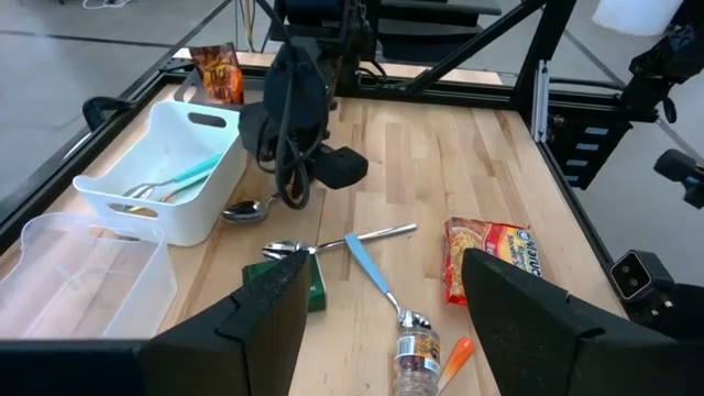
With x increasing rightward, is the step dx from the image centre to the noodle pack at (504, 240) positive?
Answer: yes
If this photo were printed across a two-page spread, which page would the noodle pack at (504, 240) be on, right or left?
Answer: right
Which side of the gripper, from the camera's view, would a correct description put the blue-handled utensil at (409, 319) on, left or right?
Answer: right
